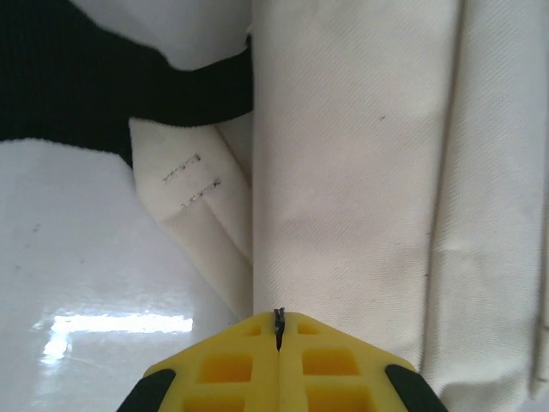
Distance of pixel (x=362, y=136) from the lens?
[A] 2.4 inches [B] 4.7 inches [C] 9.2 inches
[B]
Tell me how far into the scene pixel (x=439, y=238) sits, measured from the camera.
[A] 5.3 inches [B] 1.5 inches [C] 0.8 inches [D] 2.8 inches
[A]
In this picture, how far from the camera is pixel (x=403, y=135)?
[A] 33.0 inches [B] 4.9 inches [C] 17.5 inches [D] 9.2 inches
[B]
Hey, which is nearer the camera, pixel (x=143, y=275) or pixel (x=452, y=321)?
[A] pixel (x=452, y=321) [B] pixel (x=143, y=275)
[A]
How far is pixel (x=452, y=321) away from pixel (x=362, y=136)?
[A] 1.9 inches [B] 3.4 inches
[B]
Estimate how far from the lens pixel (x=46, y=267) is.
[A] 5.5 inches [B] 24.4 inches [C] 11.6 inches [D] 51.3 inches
[A]
